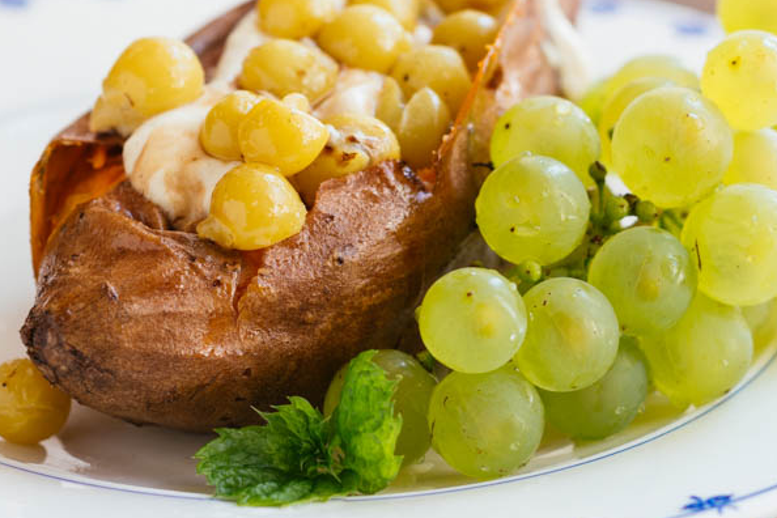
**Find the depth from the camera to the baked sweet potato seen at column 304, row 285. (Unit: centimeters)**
The camera is 34.2 cm from the baked sweet potato seen at column 304, row 285.

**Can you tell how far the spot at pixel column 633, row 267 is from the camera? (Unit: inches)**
That's 13.3 in.

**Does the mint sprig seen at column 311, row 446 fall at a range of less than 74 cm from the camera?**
Yes.

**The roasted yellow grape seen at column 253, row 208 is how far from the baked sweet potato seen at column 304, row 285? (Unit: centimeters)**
Roughly 1.8 cm in a straight line.

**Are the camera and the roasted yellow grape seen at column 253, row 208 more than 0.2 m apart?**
Yes.

